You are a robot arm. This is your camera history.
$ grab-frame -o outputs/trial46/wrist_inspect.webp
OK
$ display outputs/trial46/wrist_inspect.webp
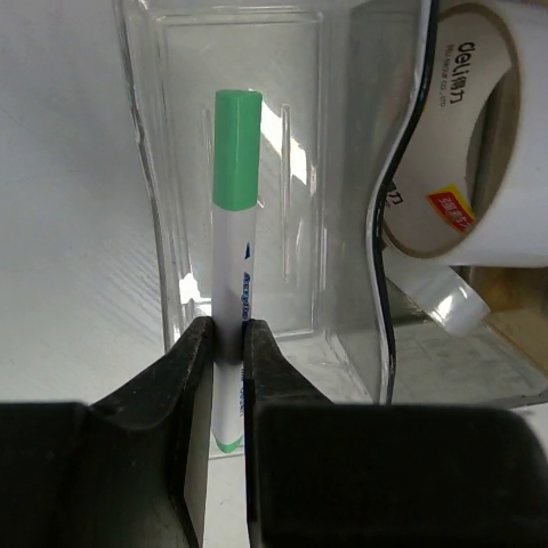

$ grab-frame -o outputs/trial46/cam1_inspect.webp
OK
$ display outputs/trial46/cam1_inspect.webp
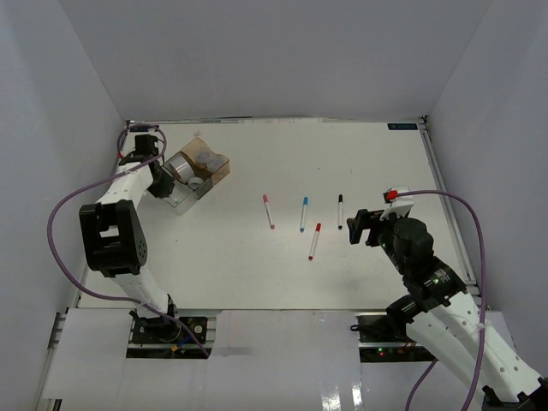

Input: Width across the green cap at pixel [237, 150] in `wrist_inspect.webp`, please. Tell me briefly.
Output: roughly 0.5 inches
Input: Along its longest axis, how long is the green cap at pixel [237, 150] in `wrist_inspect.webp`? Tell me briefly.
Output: My estimate is 1.2 inches.
